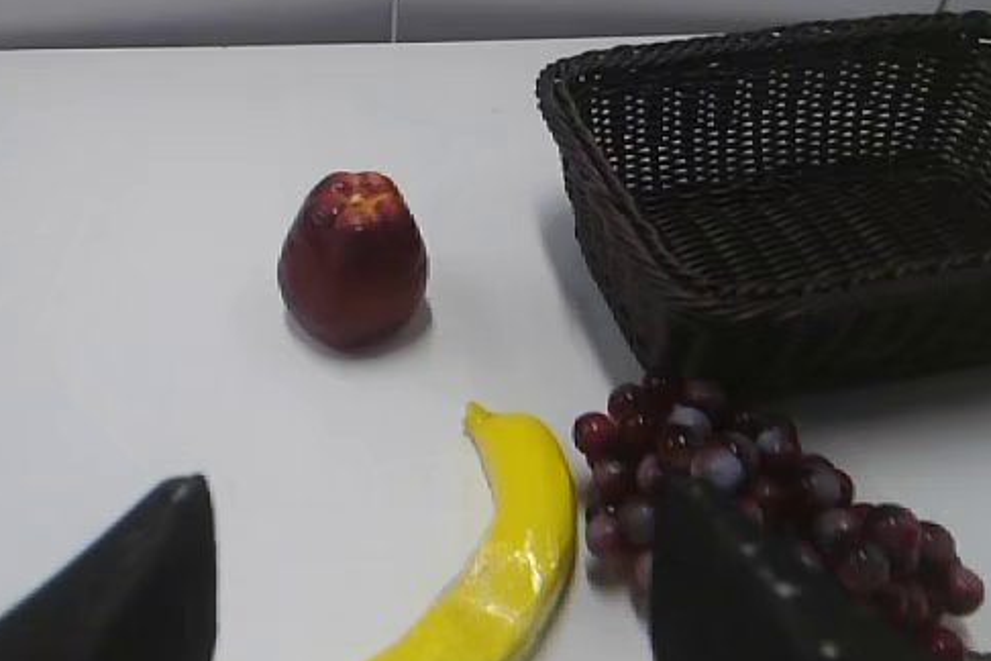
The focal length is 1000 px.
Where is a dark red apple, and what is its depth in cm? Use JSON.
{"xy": [353, 256], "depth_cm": 45.8}
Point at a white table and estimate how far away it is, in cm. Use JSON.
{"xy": [25, 274], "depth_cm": 52.9}
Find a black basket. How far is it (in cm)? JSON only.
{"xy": [818, 180], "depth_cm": 57.6}
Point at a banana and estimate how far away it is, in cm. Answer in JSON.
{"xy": [451, 629], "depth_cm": 36.5}
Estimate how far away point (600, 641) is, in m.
0.393
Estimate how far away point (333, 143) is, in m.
0.623
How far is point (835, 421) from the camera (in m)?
0.474
